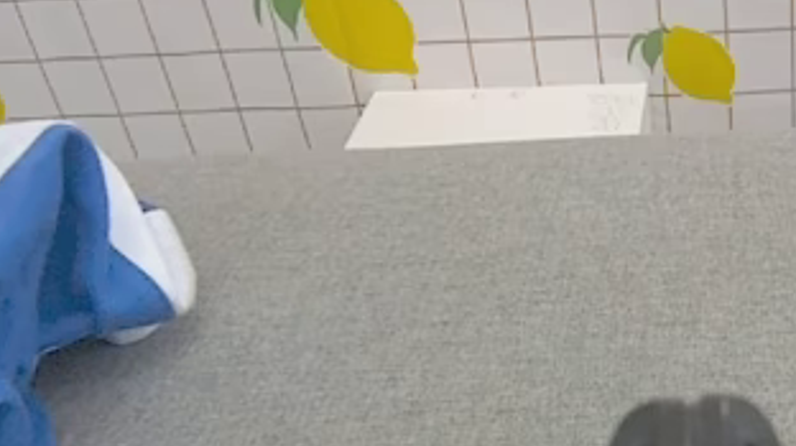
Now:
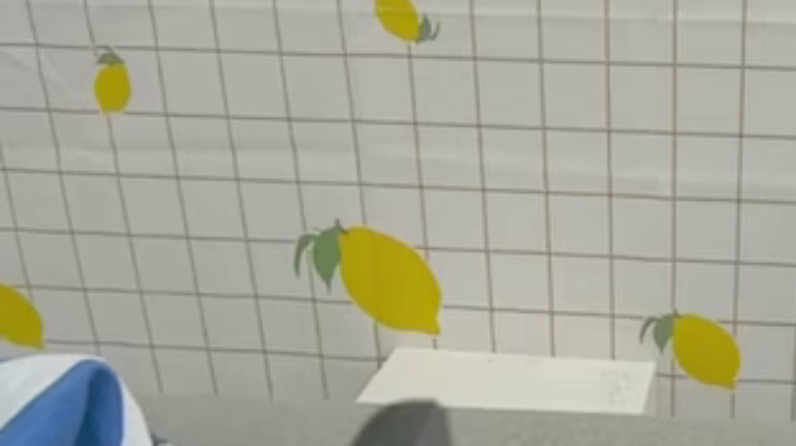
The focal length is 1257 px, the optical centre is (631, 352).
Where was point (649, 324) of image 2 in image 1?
[636, 42]
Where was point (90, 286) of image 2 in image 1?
[45, 57]
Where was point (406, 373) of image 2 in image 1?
[390, 117]
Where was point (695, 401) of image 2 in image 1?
[692, 118]
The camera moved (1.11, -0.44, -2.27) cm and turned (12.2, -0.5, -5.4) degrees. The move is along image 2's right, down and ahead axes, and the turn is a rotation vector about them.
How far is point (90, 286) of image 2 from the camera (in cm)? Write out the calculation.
In image 1: (45, 57)
Lens distortion: small
Without the rotation = (45, 57) rotated by (-12.2, 0.5, 5.4) degrees = (93, 279)
Disparity in y = 279 - 286 = -7 px, too small to triangulate
Depth ≈ 106.6 cm
